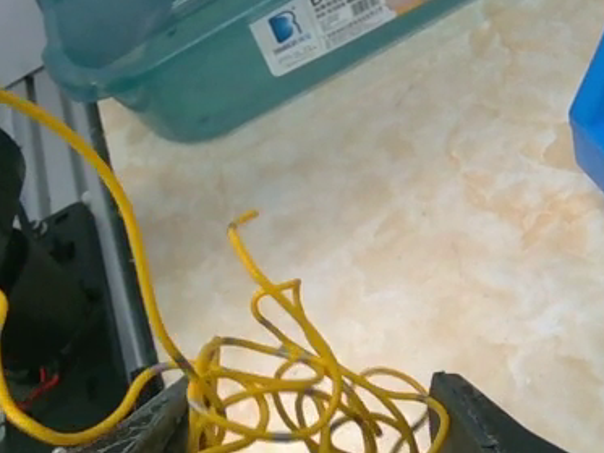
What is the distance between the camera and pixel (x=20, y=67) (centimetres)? Pixel (x=20, y=67) sits about 63.0 centimetres away.
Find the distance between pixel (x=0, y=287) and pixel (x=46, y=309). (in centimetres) I get 3.2 centimetres.
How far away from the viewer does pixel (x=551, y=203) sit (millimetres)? Roughly 338 millimetres from the viewpoint.
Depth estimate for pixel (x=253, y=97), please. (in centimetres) 45.2 centimetres, roughly.
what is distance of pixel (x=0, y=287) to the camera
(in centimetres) Close to 34.6 centimetres.
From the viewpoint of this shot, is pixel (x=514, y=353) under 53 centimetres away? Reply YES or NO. YES
